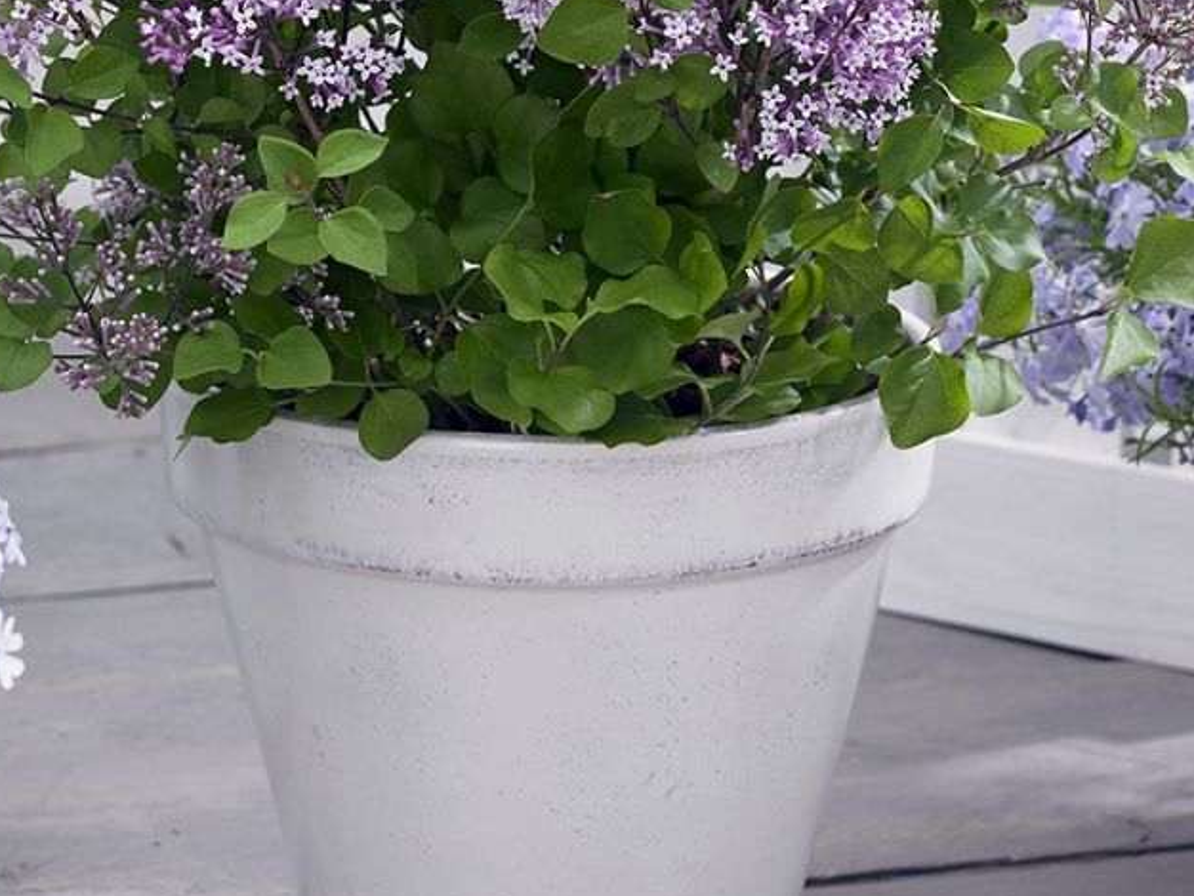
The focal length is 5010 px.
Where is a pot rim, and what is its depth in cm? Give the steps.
Location: (552, 439)
Edges: (176, 445), (885, 420)
Size in the image = √((885 − 176)² + (445 − 420)²) = 709 px
Actual size ≈ 23.2 cm
Distance = focal length × actual size / size in the image = 5010 × 23.2 / 709 = 163.9 cm
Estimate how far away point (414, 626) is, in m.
1.656
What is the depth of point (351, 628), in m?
1.668
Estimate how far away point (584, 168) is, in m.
1.611
